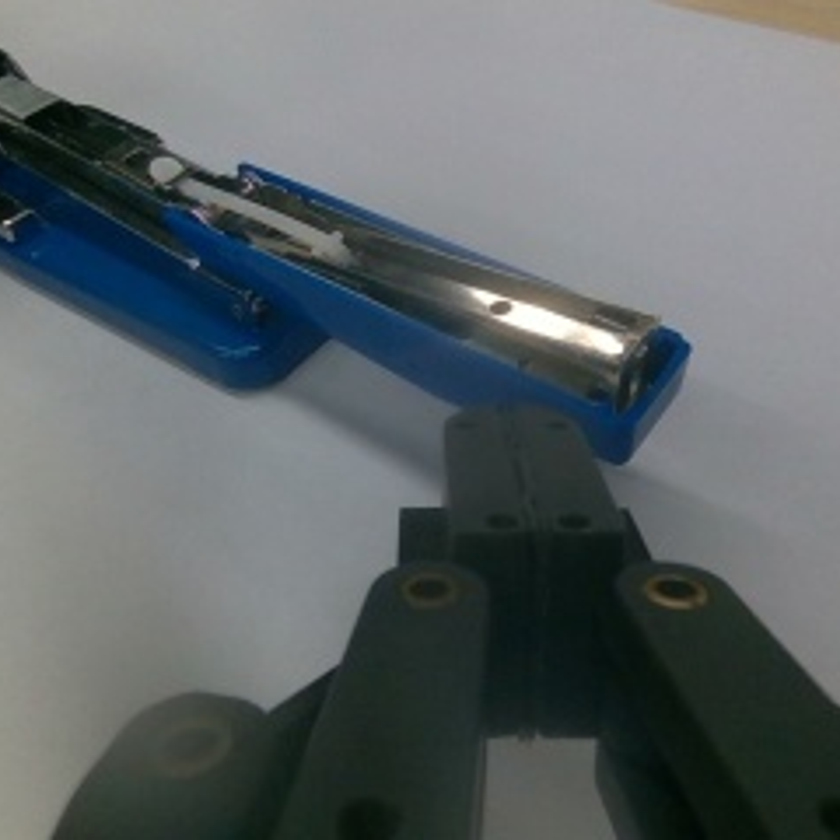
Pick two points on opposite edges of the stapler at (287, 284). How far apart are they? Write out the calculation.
Actual size ≈ 4.7 cm
Edges: (245, 387), (325, 192)
Size in pixels = √((325 - 245)² + (387 - 192)²) = 211 px
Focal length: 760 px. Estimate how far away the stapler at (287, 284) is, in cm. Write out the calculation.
Distance from the camera = focal length × actual size / size in pixels = 760 × 4.7 / 211 = 16.9 cm
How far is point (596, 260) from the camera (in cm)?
19.9
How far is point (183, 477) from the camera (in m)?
0.160
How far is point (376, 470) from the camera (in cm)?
15.9
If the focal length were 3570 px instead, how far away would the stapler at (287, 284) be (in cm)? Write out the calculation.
Distance from the camera = focal length × actual size / size in pixels = 3570 × 4.7 / 211 = 79.5 cm
